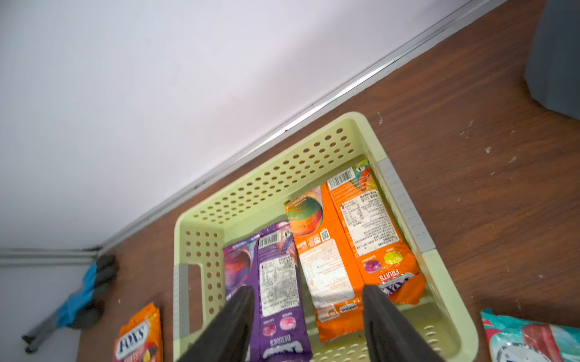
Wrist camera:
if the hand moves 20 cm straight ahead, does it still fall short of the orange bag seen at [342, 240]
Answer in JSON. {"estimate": false}
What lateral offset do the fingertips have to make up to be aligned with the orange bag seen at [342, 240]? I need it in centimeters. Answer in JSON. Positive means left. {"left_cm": -5.3}
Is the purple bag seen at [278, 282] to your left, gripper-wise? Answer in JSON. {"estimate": true}
